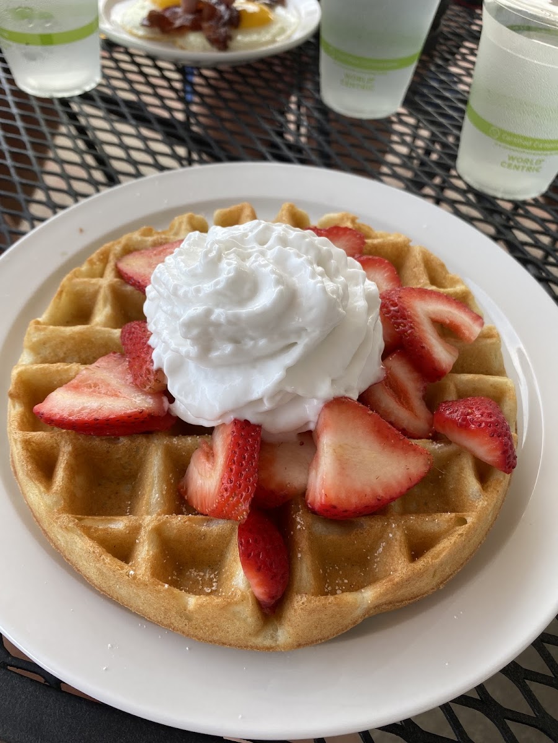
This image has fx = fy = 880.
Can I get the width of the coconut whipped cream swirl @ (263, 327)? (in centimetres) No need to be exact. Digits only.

8

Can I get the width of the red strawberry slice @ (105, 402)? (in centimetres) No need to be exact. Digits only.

3

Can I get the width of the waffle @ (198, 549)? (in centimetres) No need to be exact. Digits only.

17

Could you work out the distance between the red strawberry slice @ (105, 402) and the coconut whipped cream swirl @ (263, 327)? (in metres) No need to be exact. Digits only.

0.07

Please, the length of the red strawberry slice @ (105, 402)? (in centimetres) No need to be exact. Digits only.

5

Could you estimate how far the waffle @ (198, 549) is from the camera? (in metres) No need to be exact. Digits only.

0.30

